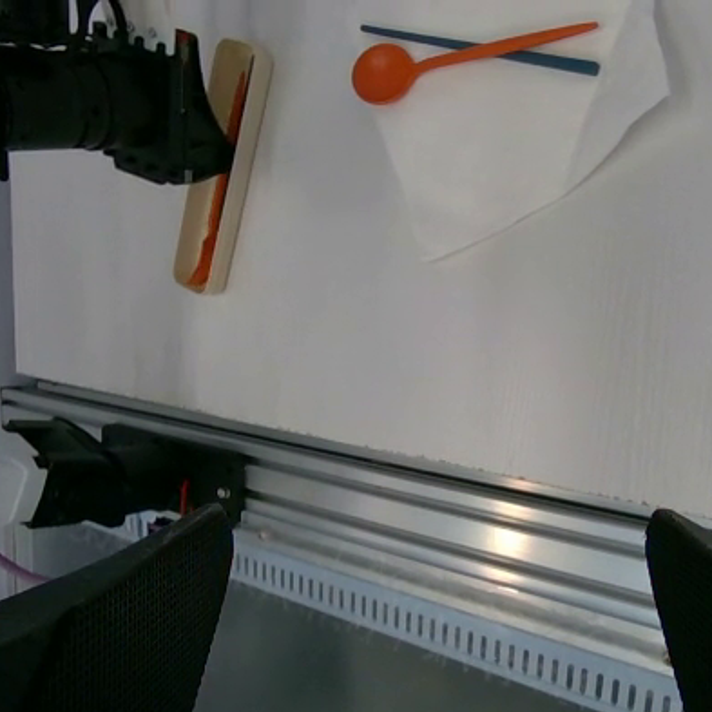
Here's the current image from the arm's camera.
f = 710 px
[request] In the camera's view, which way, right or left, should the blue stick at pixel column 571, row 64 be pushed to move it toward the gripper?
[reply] Left
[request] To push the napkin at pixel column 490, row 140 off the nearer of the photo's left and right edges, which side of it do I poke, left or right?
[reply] Left
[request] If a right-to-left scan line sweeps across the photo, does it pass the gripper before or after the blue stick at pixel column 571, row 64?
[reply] After
